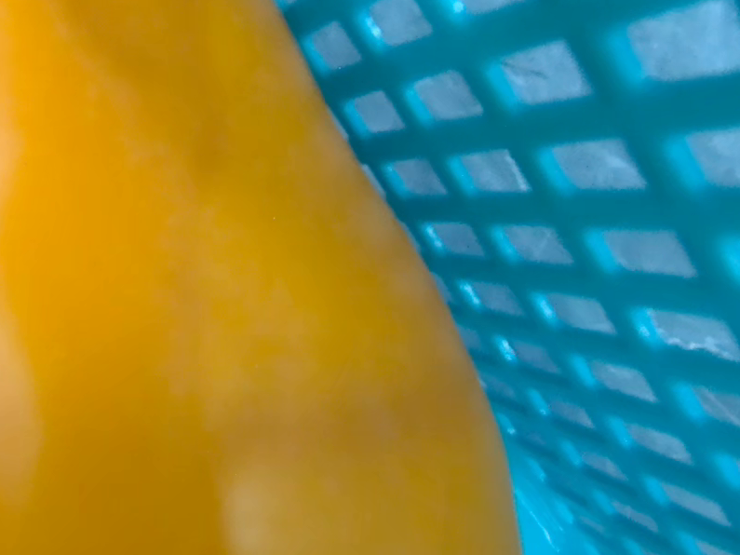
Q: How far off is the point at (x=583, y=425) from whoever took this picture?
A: About 11.6 cm.
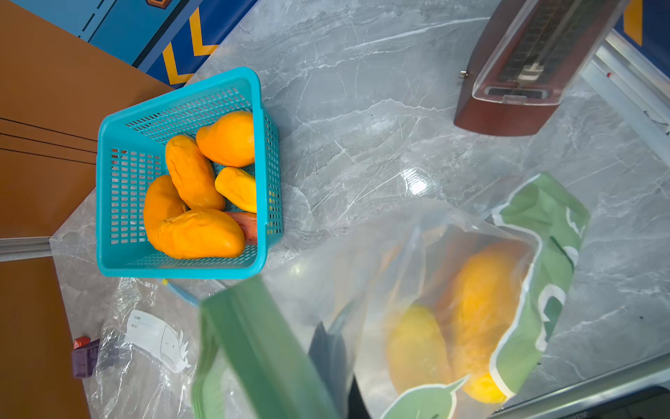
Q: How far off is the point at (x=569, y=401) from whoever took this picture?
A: About 26.3 cm.
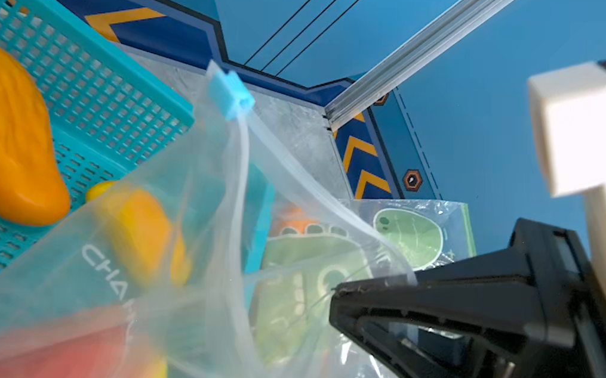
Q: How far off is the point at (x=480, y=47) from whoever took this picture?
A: About 70.9 cm.
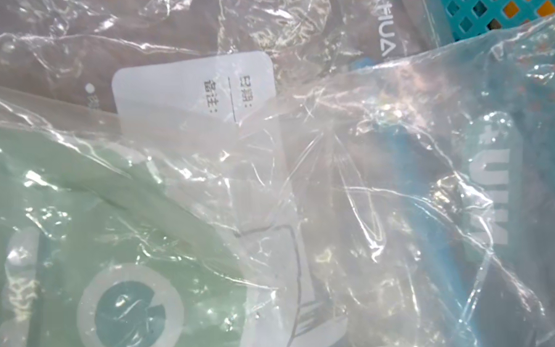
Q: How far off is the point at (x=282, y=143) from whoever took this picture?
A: About 19.7 cm.
